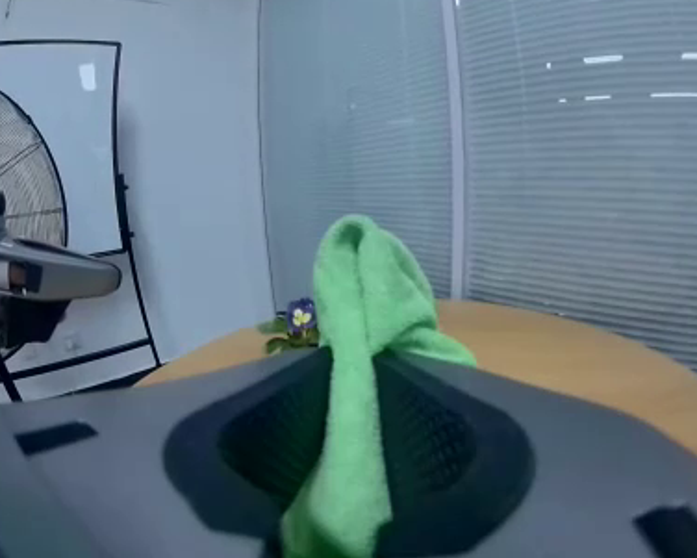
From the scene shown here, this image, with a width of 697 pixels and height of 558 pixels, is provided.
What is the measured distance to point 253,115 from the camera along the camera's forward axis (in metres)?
1.310

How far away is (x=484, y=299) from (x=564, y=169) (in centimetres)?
39.5

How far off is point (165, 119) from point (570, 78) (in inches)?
66.35

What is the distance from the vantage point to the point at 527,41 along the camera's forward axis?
1.416 feet

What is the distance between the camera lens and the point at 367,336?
0.114 m

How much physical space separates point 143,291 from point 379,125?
140.5cm

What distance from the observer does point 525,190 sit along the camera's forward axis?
573 millimetres

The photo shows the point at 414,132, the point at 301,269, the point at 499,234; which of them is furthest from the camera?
the point at 301,269

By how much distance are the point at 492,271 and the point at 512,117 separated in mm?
400

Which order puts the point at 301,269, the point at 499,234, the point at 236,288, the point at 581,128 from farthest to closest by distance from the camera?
1. the point at 236,288
2. the point at 301,269
3. the point at 499,234
4. the point at 581,128

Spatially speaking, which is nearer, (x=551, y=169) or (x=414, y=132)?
(x=551, y=169)

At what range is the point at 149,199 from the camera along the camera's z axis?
121.6 centimetres

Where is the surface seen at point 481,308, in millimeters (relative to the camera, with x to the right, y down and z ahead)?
(331, 84, 676)

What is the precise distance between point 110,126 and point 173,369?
106.5 cm

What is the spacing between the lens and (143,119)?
1088mm

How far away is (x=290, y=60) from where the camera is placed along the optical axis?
3.357 ft

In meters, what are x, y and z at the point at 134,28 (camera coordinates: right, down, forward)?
(-1.179, -1.229, 0.893)

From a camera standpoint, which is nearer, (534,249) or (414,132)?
(534,249)

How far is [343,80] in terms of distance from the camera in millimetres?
850

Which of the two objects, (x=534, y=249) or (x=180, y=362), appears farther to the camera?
(x=534, y=249)

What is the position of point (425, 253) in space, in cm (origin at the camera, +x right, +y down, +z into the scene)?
(23.2, -7.4, 82.7)

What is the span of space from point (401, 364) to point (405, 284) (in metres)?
0.034

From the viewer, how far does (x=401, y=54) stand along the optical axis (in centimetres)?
66.7
